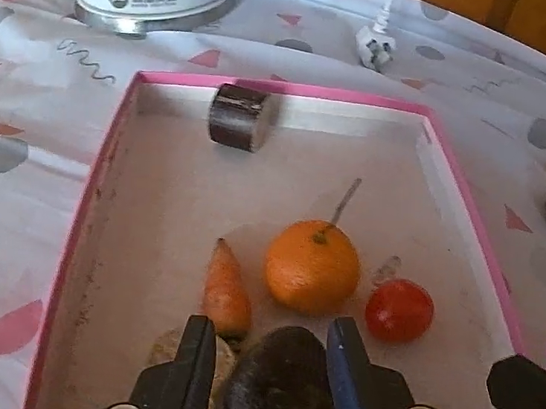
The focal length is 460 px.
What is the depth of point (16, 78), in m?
0.292
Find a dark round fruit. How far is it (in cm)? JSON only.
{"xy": [280, 395], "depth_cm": 13.8}
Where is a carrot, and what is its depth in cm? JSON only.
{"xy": [226, 291], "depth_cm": 17.9}
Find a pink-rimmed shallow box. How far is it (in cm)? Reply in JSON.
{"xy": [94, 204], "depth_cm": 20.0}
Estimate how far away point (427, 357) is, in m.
0.190
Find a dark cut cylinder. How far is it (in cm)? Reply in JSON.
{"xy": [243, 116], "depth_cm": 23.9}
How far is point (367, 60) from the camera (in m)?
0.370
